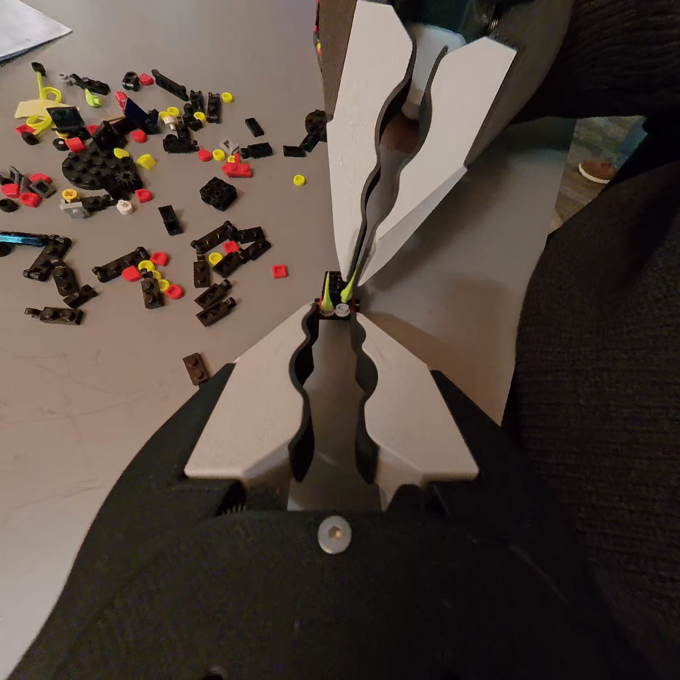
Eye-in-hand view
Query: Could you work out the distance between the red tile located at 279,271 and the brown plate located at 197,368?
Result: ~0.075m
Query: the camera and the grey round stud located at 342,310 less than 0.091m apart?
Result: no
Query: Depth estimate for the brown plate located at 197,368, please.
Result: Depth: 0.150m.
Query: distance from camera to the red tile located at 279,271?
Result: Estimated at 0.180m.
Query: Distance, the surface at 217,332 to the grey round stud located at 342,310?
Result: ~0.073m
